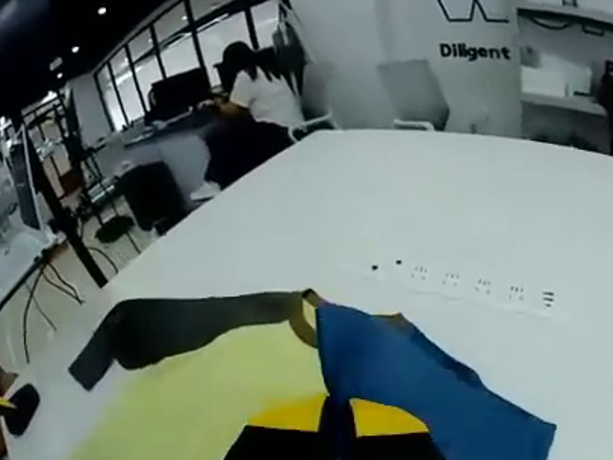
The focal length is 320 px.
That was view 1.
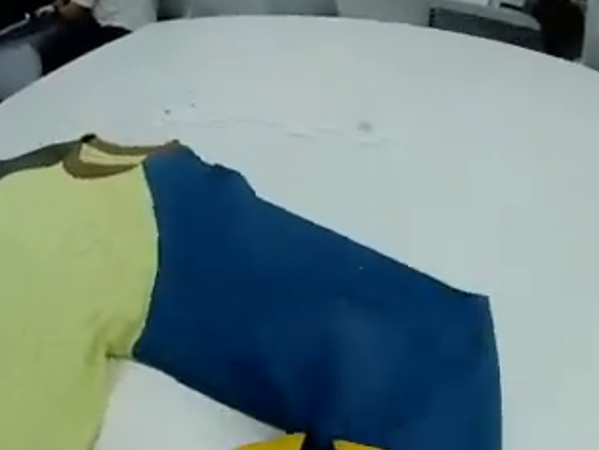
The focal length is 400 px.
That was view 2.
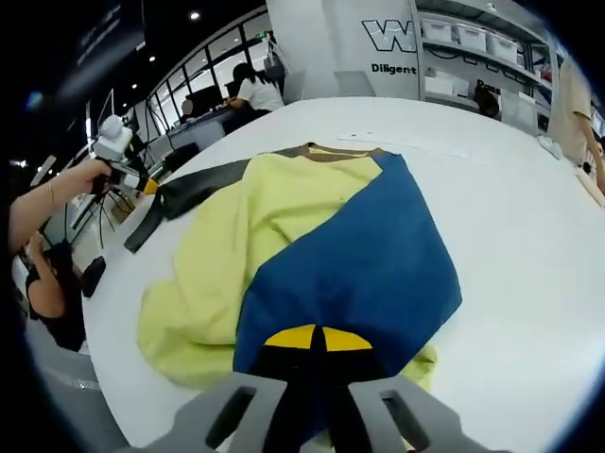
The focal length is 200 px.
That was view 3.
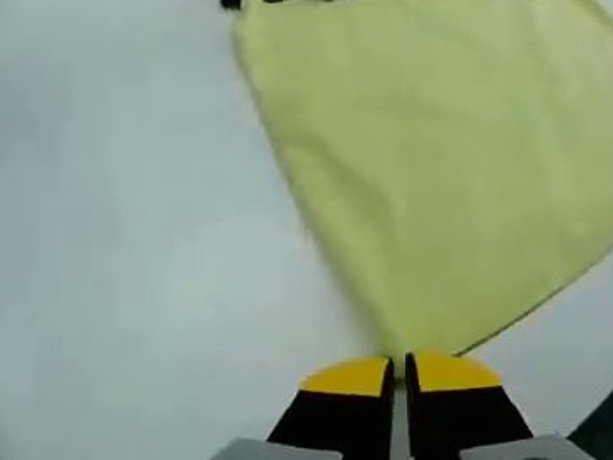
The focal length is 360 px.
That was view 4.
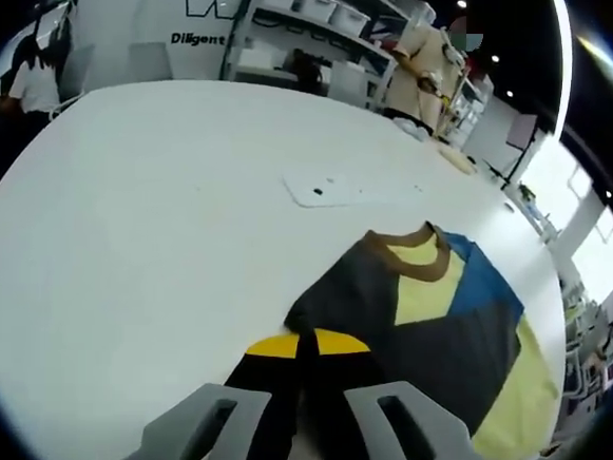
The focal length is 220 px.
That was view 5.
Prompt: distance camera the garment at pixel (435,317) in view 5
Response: 0.5 feet

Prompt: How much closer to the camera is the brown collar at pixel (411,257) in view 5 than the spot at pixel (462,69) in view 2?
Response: 1.2 feet

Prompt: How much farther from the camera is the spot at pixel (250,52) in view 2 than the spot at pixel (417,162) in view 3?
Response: 1.2 feet

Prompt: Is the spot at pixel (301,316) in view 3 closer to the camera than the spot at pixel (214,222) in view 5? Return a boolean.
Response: True

